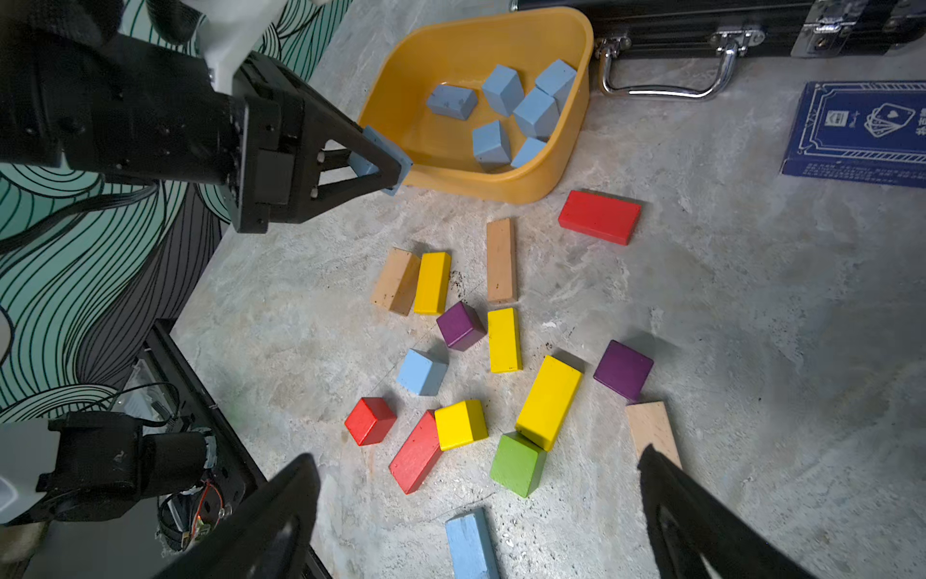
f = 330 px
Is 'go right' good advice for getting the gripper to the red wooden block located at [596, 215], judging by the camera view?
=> Yes
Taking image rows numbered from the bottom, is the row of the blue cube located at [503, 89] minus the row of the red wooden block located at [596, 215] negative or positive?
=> Positive
